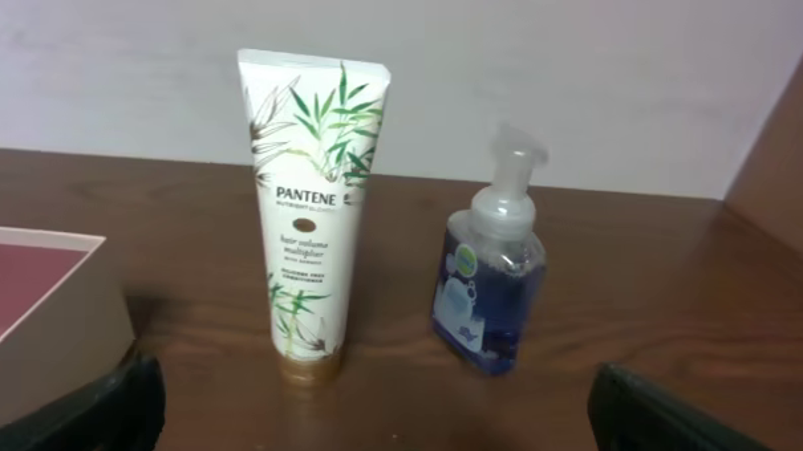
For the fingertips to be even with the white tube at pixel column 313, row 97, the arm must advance six inches.
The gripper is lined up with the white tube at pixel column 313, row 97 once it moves one inch to the left and two inches up.
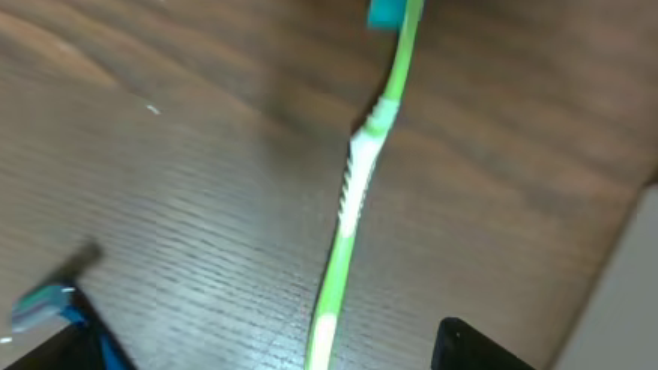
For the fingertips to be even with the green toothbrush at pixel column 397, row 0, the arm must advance four inches.
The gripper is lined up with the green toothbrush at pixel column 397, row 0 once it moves two inches to the right and two inches up.
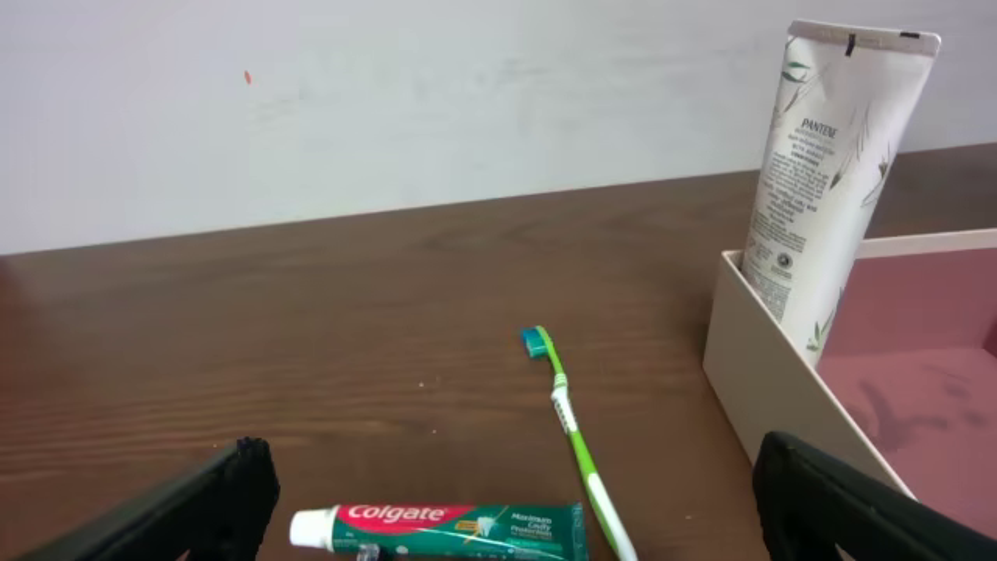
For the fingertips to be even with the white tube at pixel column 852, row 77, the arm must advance six inches.
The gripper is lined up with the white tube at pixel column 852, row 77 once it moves six inches to the right and two inches up.
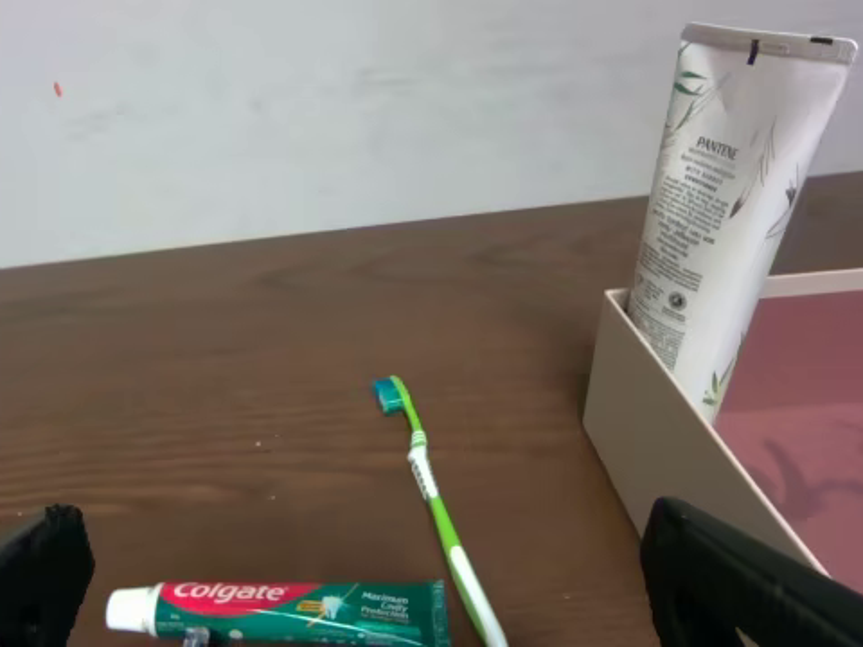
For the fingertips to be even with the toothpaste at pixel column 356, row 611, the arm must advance four inches.
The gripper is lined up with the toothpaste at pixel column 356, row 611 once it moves zero inches to the right and six inches down.
